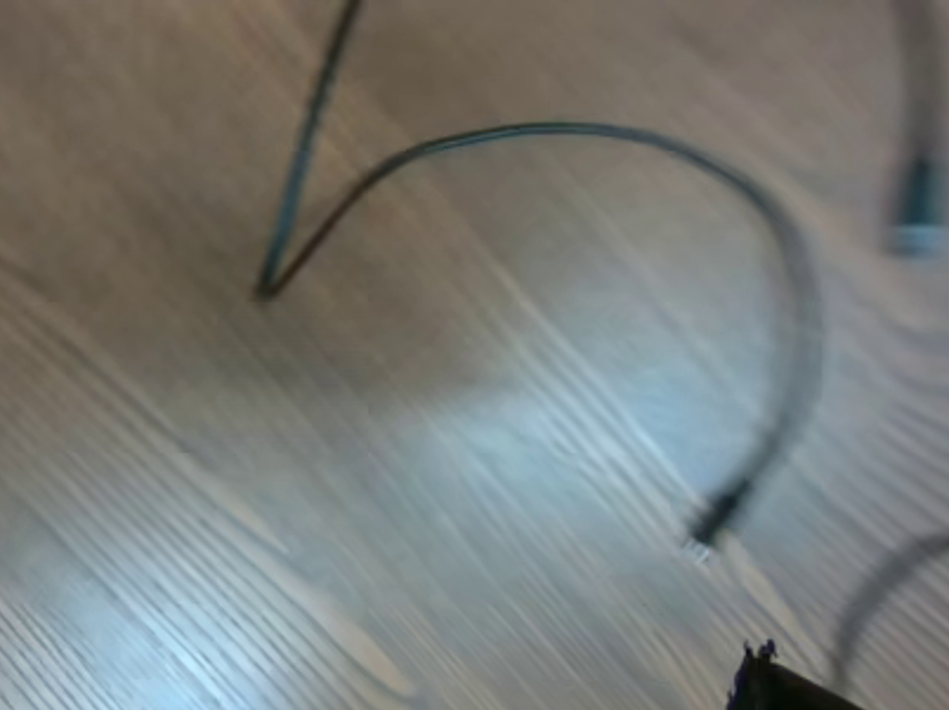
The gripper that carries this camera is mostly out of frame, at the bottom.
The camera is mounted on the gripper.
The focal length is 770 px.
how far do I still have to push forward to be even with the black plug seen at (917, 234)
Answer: Something like 9.9 inches.
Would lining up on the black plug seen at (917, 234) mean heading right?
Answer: yes
